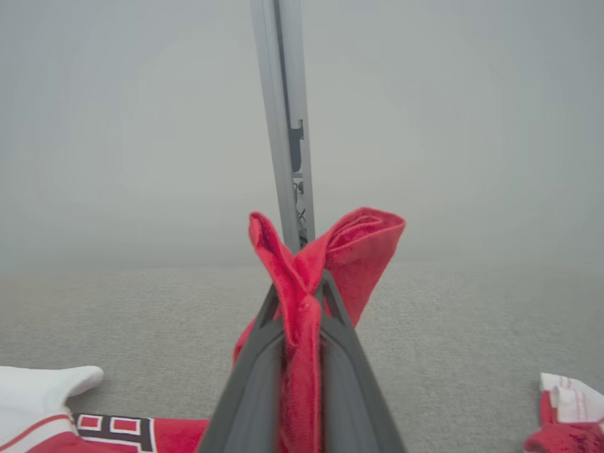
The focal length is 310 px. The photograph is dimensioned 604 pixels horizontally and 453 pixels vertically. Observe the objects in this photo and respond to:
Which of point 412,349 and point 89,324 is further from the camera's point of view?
point 89,324

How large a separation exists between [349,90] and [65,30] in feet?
1.645

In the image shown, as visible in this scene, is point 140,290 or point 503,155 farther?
point 503,155

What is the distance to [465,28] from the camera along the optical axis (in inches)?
19.68

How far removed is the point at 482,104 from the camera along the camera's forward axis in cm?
53.9

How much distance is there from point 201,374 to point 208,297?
111 millimetres

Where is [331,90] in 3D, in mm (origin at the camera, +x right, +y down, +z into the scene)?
(50, -235, 558)

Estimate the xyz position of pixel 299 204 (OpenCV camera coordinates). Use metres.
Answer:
(-0.008, -0.045, 0.652)

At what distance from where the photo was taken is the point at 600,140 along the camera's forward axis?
0.538m

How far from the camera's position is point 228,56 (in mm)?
547

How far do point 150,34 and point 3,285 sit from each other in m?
0.453

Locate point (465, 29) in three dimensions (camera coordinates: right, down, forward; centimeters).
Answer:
(25.3, -30.6, 50.1)

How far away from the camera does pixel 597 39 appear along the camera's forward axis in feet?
1.587

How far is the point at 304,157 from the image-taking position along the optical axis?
610 millimetres

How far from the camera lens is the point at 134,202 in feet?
2.178

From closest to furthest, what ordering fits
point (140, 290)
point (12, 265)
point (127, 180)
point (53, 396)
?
1. point (53, 396)
2. point (140, 290)
3. point (127, 180)
4. point (12, 265)

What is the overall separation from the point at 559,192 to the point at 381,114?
1.204ft

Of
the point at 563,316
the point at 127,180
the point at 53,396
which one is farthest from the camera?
the point at 127,180

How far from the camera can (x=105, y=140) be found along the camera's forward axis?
614 mm

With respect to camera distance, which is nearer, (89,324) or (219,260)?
(89,324)

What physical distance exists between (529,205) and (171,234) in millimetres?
735

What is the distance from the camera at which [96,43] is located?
549 mm

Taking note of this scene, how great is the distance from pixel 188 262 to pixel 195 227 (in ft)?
0.311
